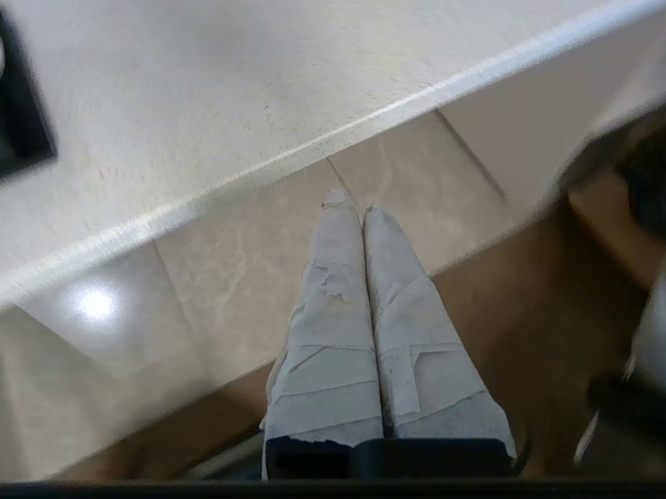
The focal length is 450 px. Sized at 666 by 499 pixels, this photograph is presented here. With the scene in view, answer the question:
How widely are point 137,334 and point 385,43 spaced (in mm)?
1049

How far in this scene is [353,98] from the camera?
1.573 ft

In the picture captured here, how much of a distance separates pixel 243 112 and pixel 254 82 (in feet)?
0.133

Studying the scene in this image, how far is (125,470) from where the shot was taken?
1.108 m

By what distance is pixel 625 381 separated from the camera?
3.344ft

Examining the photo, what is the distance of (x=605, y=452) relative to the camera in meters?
1.050

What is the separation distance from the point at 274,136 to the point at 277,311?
33.13 inches

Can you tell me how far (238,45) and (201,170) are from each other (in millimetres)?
161

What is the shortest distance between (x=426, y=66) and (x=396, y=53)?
0.120 ft

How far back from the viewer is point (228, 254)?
1295mm

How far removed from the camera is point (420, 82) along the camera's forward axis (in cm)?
49.0

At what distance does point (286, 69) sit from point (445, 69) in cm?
17.6

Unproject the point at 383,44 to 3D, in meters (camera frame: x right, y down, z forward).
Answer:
(0.057, -0.232, 0.505)

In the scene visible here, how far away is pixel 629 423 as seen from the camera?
38.71 inches

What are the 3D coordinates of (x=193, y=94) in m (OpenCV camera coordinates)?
(-0.148, -0.164, 0.469)

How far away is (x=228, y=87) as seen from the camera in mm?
475

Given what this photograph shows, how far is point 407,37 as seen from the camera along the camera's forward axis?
509mm

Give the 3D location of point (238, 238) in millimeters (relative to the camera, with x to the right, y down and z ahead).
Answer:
(-279, -34, 1314)
